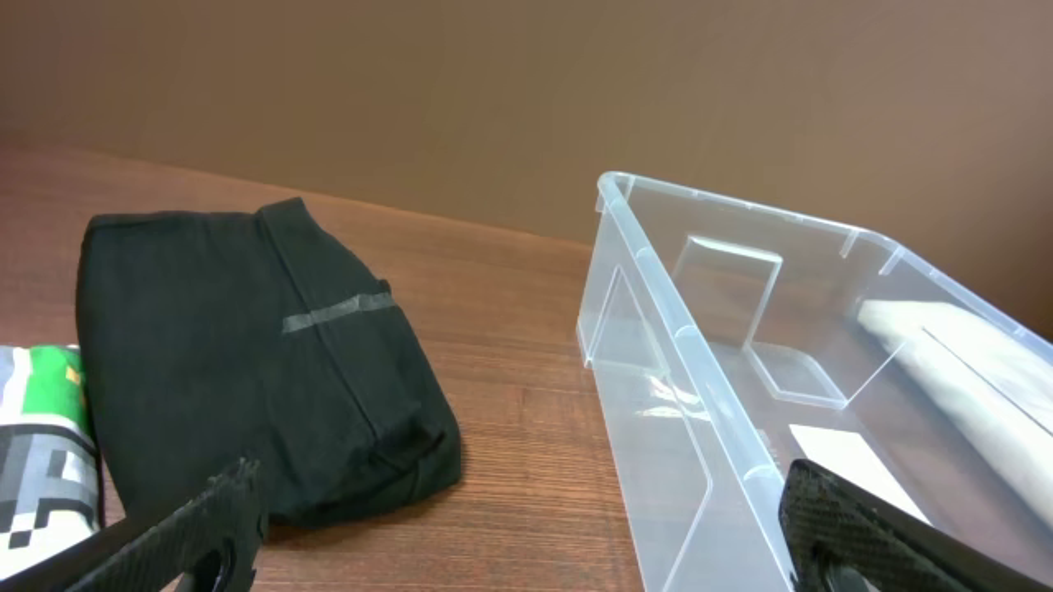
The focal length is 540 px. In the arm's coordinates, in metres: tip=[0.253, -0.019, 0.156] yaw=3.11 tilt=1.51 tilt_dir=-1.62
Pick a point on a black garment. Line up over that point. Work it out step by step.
Black garment: at (254, 356)
Spot straight below the gripper: below the image
Gap right in the image ≈ -0.122 m
Gap up in the image ≈ 0.171 m
Image right, in the arm's axes = (cos(yaw), sin(yaw)) = (cos(3.11), sin(3.11)) = (-1.000, 0.032)
Image up, in the arm's axes = (-sin(yaw), cos(yaw)) = (-0.032, -1.000)
Move = gap right × image right + gap up × image up = -0.122 × (-1.000, 0.032) + 0.171 × (-0.032, -1.000) = (0.117, -0.175) m
Target = tip + move = (0.253, -0.019) + (0.117, -0.175) = (0.370, -0.194) m
Length of the move = √(0.117² + (-0.175)²) = 0.211 m
Lined up before the move (within 0.02 m)? 0.211 ≥ 0.02, so no
